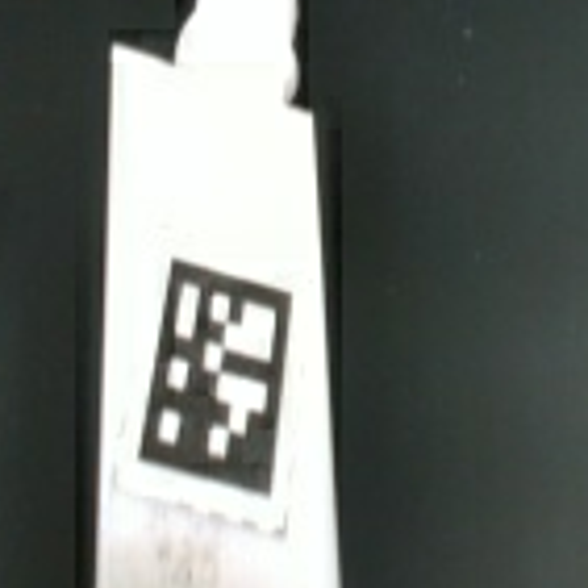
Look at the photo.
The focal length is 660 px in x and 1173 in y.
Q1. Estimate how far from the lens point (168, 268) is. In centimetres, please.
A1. Approximately 10.8 cm.

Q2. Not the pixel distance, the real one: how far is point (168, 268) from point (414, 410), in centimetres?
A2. That's roughly 5.8 cm.

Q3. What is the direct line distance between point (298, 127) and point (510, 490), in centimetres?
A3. Best guess: 6.3 cm.

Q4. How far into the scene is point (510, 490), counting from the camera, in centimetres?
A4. That's 13.5 cm.

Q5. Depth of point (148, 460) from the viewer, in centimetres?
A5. 10.0 cm from the camera.

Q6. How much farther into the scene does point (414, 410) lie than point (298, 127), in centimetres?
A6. Estimated 2.3 cm.

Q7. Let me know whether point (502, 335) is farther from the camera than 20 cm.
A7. nope

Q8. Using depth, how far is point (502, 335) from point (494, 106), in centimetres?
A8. Around 3.5 cm.

